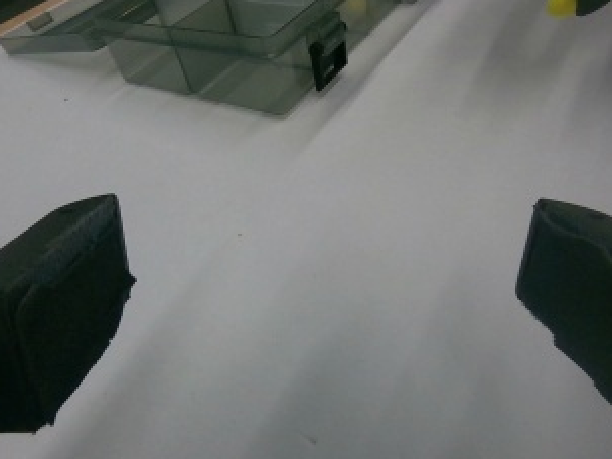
[request] hey which is further back, the spot at pixel [127, 224] or the spot at pixel [238, 119]
[reply] The spot at pixel [238, 119]
[request] Could you tell me how far apart the spot at pixel [248, 280] and the spot at pixel [196, 327] really are?
[reply] 24 mm
[request] Distance of the spot at pixel [196, 327] from the lens?
[reply] 148 mm
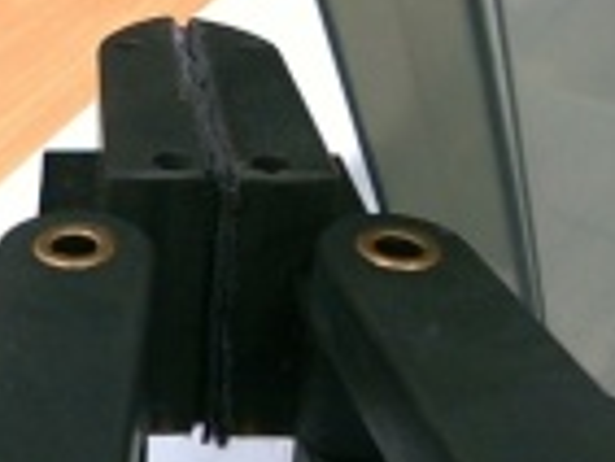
[request] hey which is further back, the spot at pixel [115, 346] or the spot at pixel [233, 390]
[reply] The spot at pixel [233, 390]
[request] Could you tell me how far apart the spot at pixel [551, 385] and the spot at pixel [233, 390] really are?
[reply] 32 mm
[request] Distance of the spot at pixel [141, 185] from the lens?
[reply] 84 mm
